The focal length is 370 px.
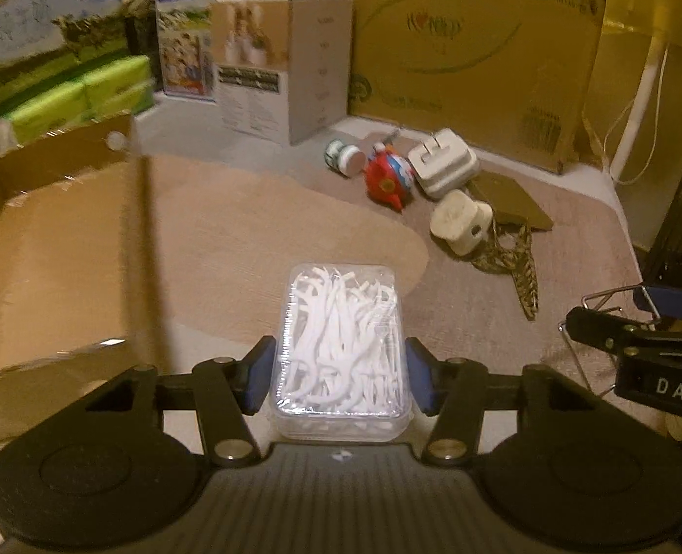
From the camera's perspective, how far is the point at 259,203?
32.7cm

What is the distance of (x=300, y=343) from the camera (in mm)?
144

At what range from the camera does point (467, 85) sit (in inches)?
15.45

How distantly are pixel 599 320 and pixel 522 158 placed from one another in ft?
1.137

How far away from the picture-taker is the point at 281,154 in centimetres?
39.5

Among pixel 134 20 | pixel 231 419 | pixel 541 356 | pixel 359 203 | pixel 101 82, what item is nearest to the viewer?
pixel 231 419

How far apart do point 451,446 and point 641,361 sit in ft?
0.321

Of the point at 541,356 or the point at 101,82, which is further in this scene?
the point at 101,82

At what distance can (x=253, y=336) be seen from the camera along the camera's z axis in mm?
225

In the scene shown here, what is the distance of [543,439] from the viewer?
0.059 m

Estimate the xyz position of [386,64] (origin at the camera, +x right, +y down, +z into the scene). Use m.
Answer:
(0.060, -0.279, 0.420)

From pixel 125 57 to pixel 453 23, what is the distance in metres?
0.523

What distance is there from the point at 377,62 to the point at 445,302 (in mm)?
347

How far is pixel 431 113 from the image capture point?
0.440 m

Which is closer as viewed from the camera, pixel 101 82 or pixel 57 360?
pixel 57 360

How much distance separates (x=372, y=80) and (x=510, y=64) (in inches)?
7.41

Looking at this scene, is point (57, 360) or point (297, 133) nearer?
point (57, 360)

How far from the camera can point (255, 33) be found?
0.331 meters

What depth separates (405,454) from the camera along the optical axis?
6.1 cm

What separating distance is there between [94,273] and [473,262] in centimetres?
31.0

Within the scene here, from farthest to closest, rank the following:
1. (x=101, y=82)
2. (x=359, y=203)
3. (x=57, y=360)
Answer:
1. (x=101, y=82)
2. (x=359, y=203)
3. (x=57, y=360)

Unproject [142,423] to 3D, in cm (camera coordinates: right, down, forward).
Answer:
(-4.1, 3.1, 6.3)

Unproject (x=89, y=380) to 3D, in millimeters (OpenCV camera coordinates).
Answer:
(-123, 53, 143)
